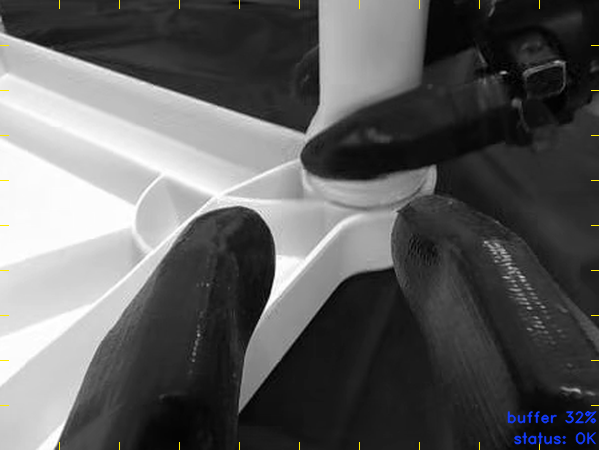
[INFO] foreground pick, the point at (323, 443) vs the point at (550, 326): the point at (550, 326)
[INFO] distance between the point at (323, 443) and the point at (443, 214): 123 millimeters
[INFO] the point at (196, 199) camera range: 226 millimeters
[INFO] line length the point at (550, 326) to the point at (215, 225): 51 millimeters
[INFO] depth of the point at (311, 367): 205 millimeters
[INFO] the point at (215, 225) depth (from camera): 88 millimeters
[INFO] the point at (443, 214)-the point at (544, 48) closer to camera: the point at (443, 214)
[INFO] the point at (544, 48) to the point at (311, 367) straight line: 135 millimeters
